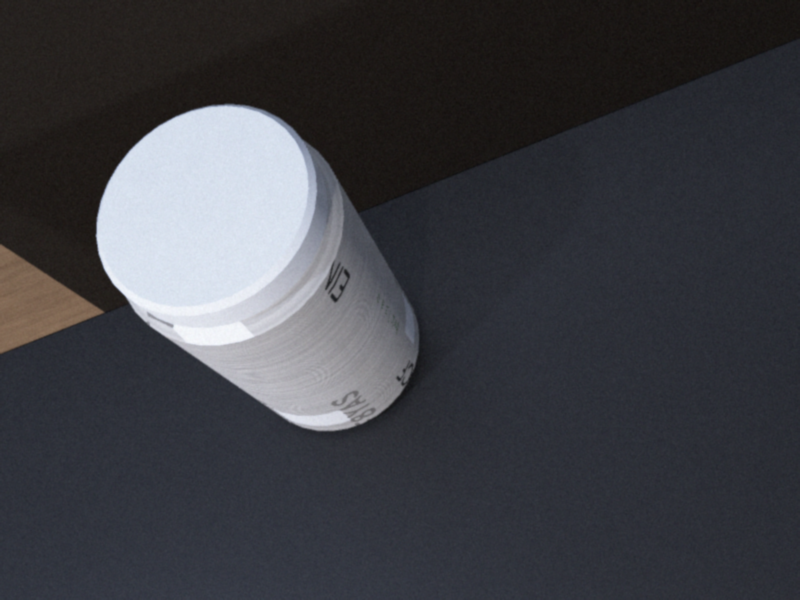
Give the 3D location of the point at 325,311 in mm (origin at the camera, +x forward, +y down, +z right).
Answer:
(279, 4, -24)

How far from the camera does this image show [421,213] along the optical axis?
412mm

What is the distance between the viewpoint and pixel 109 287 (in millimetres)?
1024

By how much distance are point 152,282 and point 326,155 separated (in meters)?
0.682

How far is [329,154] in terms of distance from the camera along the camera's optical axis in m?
0.923

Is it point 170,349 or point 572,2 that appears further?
point 572,2

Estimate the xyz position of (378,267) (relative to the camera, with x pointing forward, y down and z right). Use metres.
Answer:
(0.317, -0.012, -0.008)

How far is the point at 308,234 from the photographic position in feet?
0.838

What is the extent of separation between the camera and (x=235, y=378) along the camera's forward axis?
0.308 meters

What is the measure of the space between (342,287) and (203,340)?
47 mm

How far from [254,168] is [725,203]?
0.724ft

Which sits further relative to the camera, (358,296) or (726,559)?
(726,559)

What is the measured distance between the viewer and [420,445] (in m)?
0.371

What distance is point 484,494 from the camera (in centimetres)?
35.8

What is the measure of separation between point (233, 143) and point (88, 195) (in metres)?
0.649

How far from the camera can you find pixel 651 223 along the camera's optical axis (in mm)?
384

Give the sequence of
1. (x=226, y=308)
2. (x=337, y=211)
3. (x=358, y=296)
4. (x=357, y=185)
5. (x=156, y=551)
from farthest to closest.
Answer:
(x=357, y=185) → (x=156, y=551) → (x=358, y=296) → (x=337, y=211) → (x=226, y=308)
